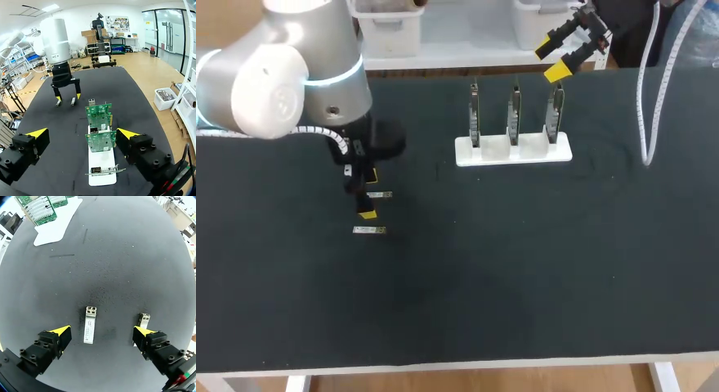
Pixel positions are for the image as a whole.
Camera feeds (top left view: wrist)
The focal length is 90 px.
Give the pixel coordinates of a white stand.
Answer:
(102,180)

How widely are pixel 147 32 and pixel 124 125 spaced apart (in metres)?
4.677

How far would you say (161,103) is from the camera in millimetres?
1145

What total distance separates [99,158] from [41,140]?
227 millimetres

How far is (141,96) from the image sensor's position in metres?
0.443

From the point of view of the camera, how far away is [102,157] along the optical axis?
24.3 centimetres

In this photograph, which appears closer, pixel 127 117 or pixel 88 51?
pixel 127 117

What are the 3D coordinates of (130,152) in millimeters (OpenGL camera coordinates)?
(30, -48, -68)

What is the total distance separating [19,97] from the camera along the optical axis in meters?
1.903

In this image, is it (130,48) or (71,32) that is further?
(130,48)

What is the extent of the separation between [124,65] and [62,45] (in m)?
2.543

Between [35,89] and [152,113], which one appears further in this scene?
[35,89]

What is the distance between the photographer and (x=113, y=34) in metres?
3.123

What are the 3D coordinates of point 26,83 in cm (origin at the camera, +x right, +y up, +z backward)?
(-241.4, 50.3, -244.3)

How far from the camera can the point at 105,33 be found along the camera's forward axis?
2554mm

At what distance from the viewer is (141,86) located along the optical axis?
67.84 inches

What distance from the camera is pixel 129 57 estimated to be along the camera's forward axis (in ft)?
9.960

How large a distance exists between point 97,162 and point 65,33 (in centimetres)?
45.6
